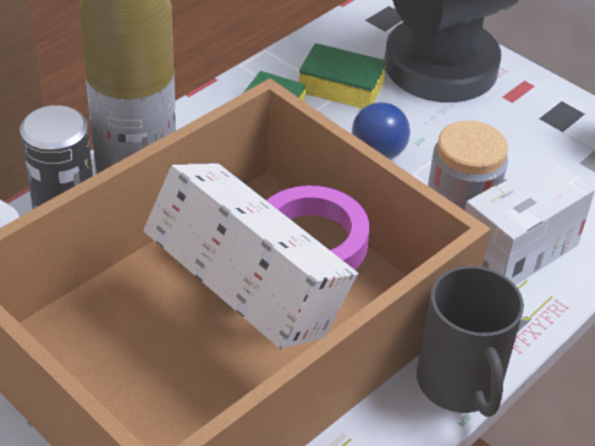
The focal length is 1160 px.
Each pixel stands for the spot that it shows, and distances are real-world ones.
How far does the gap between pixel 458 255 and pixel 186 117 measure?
1.431 ft

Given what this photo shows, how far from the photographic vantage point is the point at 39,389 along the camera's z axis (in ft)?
3.196

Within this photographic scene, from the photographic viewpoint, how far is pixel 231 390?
1077 mm

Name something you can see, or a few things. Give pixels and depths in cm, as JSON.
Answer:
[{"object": "jar", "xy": [468, 160], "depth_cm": 116.8}, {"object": "sponge", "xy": [342, 76], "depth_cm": 136.9}, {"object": "mug", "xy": [463, 354], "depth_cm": 101.7}, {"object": "can", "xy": [55, 152], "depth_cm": 113.5}]

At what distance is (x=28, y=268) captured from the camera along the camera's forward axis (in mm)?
1089

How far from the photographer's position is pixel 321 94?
4.554ft

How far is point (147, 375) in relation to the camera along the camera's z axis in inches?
42.71

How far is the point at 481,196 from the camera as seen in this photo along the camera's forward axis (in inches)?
45.76

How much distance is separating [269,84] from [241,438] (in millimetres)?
424

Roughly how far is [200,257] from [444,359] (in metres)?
0.236

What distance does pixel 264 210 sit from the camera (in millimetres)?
1044

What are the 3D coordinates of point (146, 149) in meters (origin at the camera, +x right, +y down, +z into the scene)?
(-0.148, -0.072, 1.134)

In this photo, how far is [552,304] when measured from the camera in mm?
1175

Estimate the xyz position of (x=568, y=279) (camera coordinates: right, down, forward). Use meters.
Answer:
(0.282, 0.058, 1.201)

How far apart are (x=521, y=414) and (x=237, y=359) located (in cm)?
107.6
